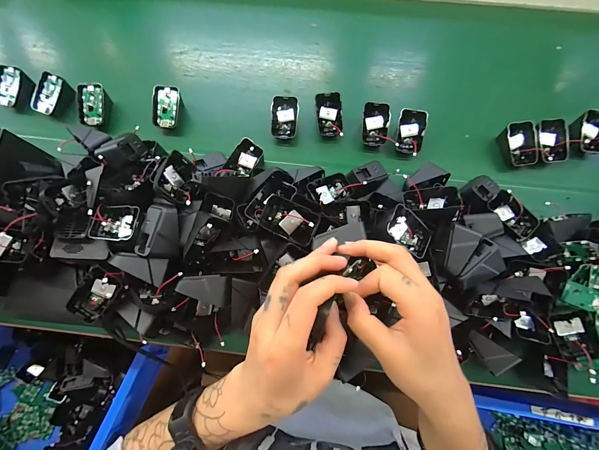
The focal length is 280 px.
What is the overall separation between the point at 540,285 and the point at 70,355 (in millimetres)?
880

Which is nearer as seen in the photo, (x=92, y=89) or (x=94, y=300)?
(x=94, y=300)

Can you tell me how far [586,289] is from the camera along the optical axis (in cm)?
38.9

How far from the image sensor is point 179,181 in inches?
15.08

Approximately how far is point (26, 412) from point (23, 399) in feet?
0.10

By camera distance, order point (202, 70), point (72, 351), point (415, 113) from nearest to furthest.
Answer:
point (415, 113), point (202, 70), point (72, 351)

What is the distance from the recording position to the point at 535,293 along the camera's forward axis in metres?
0.36

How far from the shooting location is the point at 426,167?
43.3 cm

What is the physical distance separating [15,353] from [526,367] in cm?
104.7

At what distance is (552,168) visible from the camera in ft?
1.59

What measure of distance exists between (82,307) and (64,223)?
4.47 inches

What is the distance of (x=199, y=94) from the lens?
1.717 ft

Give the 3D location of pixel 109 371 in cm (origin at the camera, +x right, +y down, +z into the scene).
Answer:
(-37.9, 29.2, 56.4)

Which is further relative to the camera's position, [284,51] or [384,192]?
[284,51]

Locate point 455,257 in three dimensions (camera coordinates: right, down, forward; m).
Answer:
(0.196, 0.041, 0.356)

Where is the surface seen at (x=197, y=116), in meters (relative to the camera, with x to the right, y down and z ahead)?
(-0.188, -0.200, 0.519)

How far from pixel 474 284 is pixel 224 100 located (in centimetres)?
50.0

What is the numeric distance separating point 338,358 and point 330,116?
38.8 cm

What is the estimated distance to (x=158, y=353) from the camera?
655 mm

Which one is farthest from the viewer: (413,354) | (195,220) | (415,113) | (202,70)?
(202,70)

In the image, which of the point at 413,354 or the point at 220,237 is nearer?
the point at 413,354

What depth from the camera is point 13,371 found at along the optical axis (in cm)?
68.0

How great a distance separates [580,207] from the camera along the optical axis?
1.440 feet
